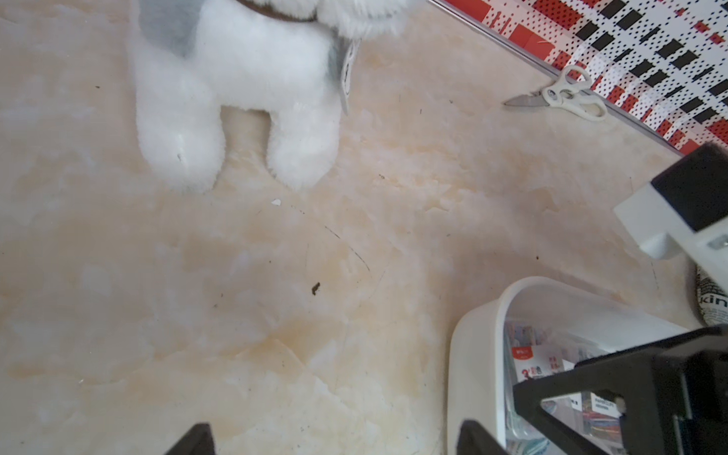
Which is closer: the counter at x=58, y=274, the spot at x=222, y=5?
spot at x=222, y=5
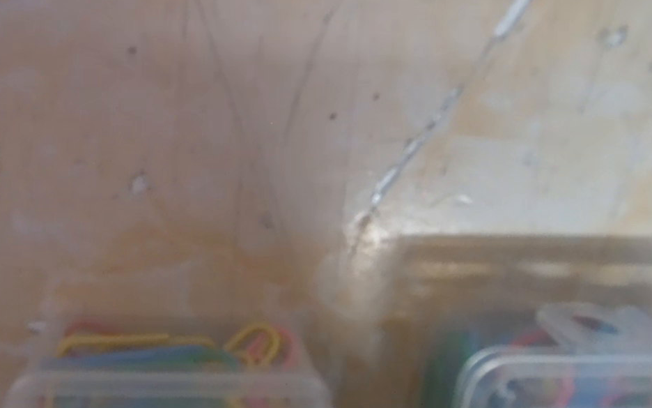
Which is closer: the spot at x=593, y=273, the spot at x=330, y=155?
spot at x=330, y=155
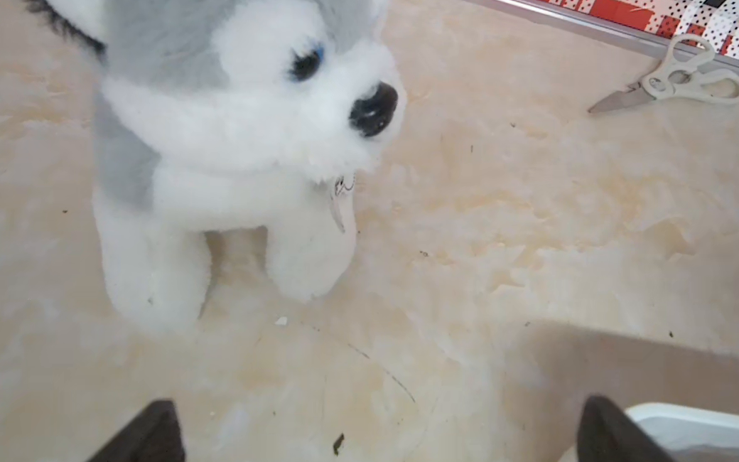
Which is closer: the grey-and-white plush dog at x=232, y=27, the spot at x=30, y=279?
grey-and-white plush dog at x=232, y=27
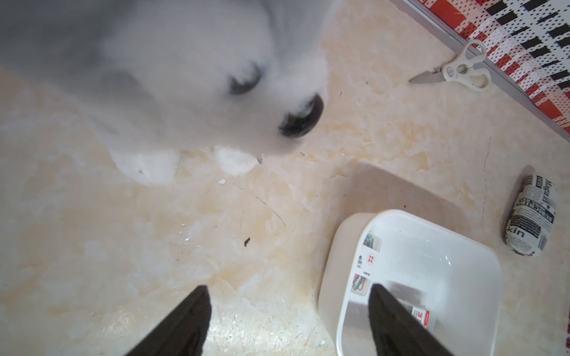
Which is closer: the box at x=438, y=267, the spot at x=279, y=140?
spot at x=279, y=140
